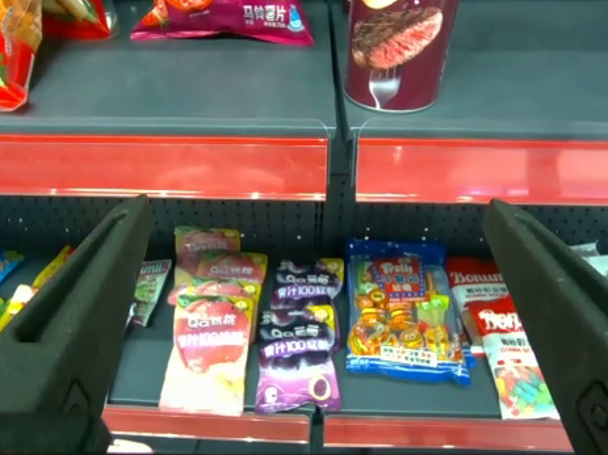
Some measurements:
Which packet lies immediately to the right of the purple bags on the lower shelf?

The blue Trolli bag

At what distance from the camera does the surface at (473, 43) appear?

38 cm

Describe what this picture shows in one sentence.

Two dark gripper fingers reach toward dark store shelves with red edges, holding colourful packets of candy and snacks and a maroon can.

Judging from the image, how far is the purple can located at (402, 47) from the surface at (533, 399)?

50 cm

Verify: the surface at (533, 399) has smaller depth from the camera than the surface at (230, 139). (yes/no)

No

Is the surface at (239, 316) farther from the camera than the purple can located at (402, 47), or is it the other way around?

The surface at (239, 316)

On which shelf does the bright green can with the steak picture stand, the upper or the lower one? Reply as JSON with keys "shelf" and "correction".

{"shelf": "upper", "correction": "The can with the steak picture is dark red or maroon, not bright green."}

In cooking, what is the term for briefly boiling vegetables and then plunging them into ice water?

Blanching

